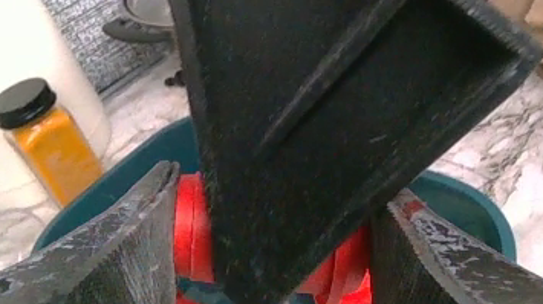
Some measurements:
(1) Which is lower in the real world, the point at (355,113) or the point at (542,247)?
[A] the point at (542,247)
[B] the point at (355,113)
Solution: A
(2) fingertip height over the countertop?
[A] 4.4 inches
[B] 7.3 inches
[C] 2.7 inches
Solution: B
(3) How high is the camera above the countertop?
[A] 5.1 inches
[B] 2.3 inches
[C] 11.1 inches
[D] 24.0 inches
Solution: C
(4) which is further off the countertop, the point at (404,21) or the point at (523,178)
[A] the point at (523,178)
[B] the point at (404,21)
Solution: B
